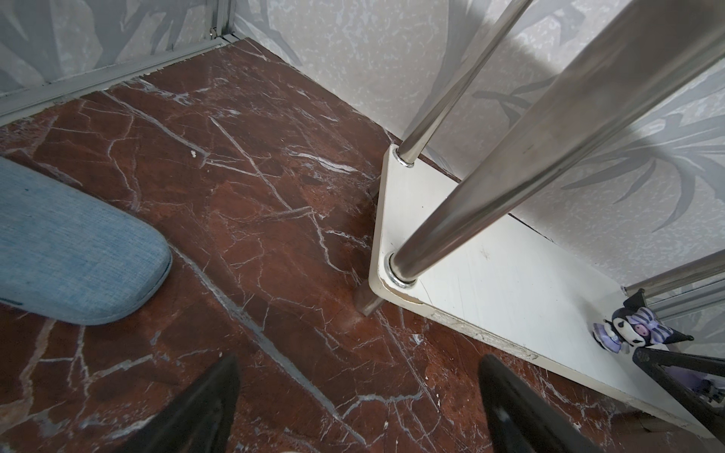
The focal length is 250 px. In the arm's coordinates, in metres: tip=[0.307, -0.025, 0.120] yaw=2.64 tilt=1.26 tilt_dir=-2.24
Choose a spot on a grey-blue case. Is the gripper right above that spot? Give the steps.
Grey-blue case: pixel (77, 251)
Spot straight below the gripper: (276, 420)
Offset right in the picture ≈ -0.131 m
Offset up in the picture ≈ 0.058 m
Picture right, in the arm's axes = (cos(yaw), sin(yaw)) = (cos(2.64), sin(2.64)) = (-0.877, 0.481)
Picture up, in the arm's axes = (-sin(yaw), cos(yaw)) = (-0.481, -0.877)
Move = offset right * picture right + offset up * picture up = -0.131 * (-0.877, 0.481) + 0.058 * (-0.481, -0.877) = (0.087, -0.114) m
Goal = tip + move = (0.307, -0.025) + (0.087, -0.114) = (0.394, -0.139) m
Length of the move = sqrt(0.087^2 + (-0.114)^2) = 0.143 m
Lined up (within 0.02 m)? 0.143 >= 0.02, so no
